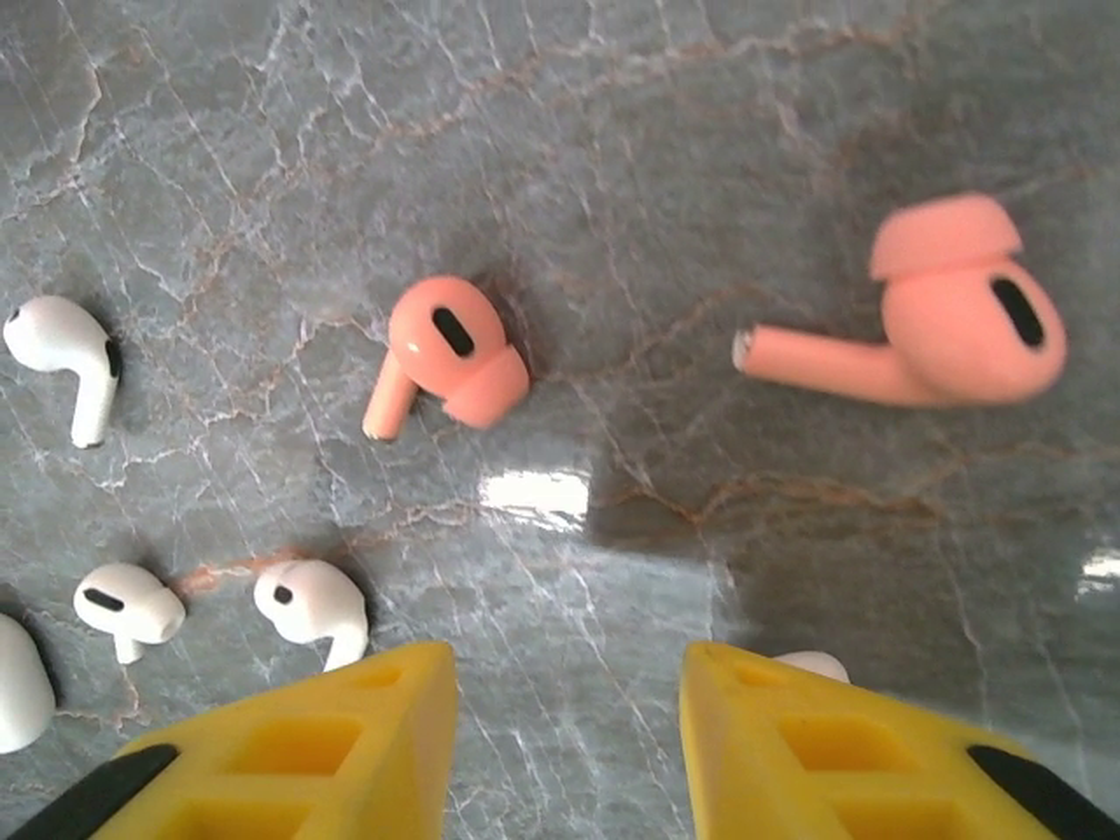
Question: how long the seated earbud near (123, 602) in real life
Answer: ~22 millimeters

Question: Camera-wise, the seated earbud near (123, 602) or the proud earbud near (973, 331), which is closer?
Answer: the proud earbud

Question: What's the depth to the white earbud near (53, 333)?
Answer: ~132 millimeters

